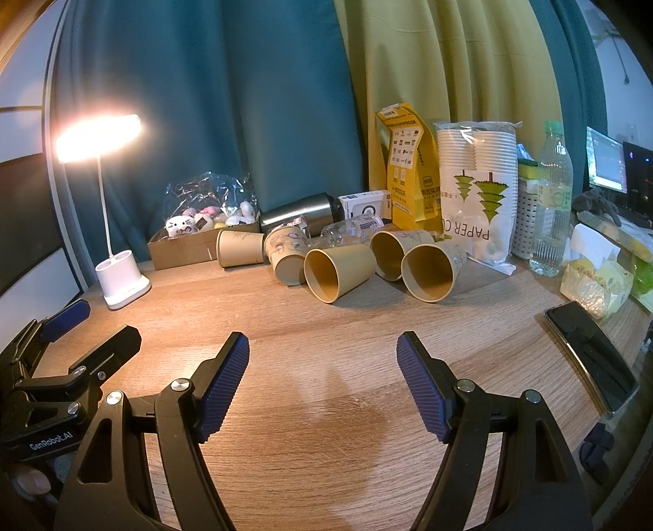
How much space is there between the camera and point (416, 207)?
0.444 metres

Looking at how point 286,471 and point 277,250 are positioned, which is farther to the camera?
point 277,250

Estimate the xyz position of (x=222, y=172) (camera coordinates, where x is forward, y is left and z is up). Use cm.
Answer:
(53.0, 23.8, 22.5)

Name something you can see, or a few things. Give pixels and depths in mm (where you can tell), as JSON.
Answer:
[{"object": "desk lamp", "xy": [123, 286], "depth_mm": 383}, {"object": "cups", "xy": [340, 272], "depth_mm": 299}, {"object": "clear bottle", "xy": [354, 231]}]

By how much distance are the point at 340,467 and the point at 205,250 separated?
0.478 m

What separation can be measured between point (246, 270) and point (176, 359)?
225 millimetres

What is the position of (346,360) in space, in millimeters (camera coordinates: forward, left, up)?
(239, -23, -91)

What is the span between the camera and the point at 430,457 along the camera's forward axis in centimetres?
13.3

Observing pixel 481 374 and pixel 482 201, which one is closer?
pixel 481 374

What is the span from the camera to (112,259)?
14.88 inches

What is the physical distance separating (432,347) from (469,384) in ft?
0.587

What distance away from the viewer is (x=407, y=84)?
1.505 feet

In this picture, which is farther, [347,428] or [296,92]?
[296,92]

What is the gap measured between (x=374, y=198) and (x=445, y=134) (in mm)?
236

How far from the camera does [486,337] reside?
0.227 meters

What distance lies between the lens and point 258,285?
39.4cm

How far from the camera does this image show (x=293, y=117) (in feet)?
1.526

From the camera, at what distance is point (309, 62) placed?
1.348ft
